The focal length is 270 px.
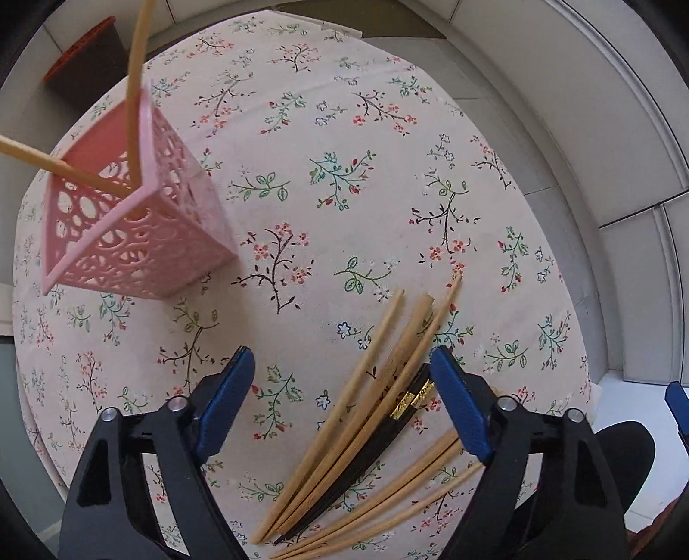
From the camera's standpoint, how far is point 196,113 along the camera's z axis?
174mm

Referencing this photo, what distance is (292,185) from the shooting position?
17.2 cm

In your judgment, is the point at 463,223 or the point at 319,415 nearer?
the point at 319,415

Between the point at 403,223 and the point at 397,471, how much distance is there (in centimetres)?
17.5

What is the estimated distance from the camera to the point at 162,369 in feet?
0.485

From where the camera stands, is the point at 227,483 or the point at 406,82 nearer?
the point at 227,483

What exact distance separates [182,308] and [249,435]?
9.7 centimetres

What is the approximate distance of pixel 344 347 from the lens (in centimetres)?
16.1

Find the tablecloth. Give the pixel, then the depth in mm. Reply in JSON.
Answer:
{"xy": [344, 129], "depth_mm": 182}

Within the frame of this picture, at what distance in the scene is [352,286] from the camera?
16.6cm

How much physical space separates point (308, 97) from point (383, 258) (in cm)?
15.4

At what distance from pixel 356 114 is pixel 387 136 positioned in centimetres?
3.3

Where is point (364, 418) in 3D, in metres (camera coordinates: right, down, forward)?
(0.013, 0.087, 0.153)

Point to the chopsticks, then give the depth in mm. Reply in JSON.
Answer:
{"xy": [344, 426], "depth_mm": 153}

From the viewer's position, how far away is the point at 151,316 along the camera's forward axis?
0.152 metres

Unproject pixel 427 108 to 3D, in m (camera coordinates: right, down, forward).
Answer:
(0.074, -0.155, 0.192)

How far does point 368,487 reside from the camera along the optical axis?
0.148 m

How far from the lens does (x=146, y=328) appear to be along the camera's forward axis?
0.151 meters
